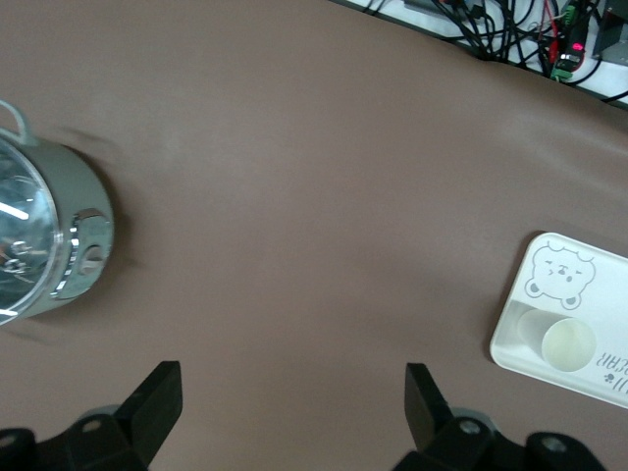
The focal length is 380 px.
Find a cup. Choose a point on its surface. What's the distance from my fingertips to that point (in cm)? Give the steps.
Where the fingertips would meet: pixel (293, 383), depth ≈ 16.4 cm
Cup: pixel (563, 340), depth ≈ 50.3 cm
Ahead = object depth − fingertip depth = 50.3 − 16.4 = 33.9 cm
Right of the fingertips ≈ 33.9 cm
Down from the fingertips ≈ 7.3 cm
Distance = √(ahead² + right² + down²) = √(33.9² + 33.9² + 7.3²) = 48.5 cm
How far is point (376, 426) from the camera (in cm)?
60.0
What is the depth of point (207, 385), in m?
0.589
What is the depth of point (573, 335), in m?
0.503
